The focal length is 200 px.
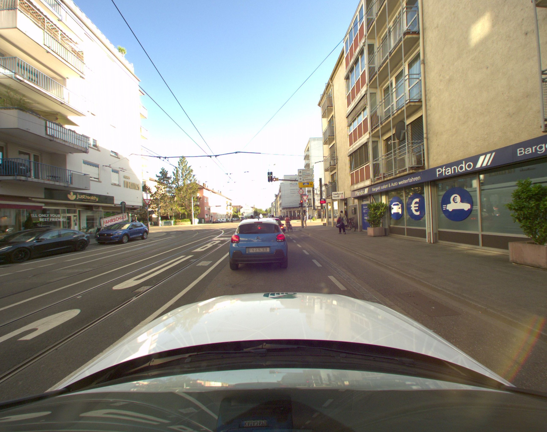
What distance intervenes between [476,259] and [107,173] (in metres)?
25.7

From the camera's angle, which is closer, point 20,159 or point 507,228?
point 507,228

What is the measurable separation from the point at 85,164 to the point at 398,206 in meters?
23.2

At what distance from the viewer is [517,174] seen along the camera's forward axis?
26.0 ft

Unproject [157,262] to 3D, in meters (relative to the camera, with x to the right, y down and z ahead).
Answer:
(-4.39, 1.72, 7.50)

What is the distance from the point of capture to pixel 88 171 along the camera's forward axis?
56.4 feet

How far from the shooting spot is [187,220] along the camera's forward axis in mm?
59313

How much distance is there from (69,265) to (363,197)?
15827mm

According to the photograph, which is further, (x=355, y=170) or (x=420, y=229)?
(x=355, y=170)

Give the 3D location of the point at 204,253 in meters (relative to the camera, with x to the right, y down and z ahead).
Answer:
(-3.13, 1.65, 8.75)

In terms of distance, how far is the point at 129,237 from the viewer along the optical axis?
51.3 feet

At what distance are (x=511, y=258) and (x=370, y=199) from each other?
8.71 metres

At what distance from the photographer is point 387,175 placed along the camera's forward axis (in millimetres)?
11371

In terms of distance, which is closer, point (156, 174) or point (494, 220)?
point (494, 220)

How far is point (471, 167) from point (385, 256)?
11.7ft

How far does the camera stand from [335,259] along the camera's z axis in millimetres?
7035

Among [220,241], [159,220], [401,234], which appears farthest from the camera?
[159,220]

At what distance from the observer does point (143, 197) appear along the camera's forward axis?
84.9 ft

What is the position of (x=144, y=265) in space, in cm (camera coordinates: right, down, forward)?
(-446, 169, 689)

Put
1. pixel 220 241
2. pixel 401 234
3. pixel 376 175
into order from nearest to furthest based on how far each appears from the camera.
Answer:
pixel 401 234 → pixel 376 175 → pixel 220 241

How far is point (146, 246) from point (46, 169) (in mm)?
10964

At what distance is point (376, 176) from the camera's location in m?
11.3

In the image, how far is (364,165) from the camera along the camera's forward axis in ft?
41.2
